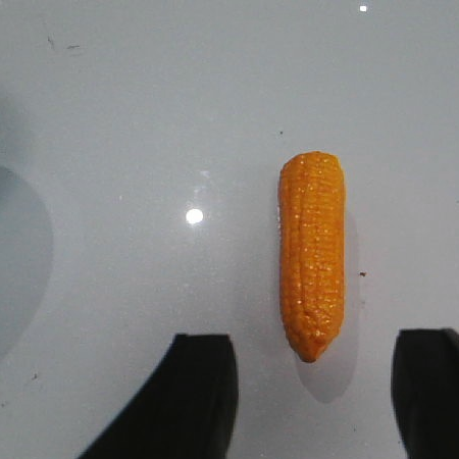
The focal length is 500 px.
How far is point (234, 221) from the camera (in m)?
0.350
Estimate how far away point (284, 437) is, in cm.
28.4
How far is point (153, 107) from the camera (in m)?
0.400
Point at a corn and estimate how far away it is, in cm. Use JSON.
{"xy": [311, 184], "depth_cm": 31.2}
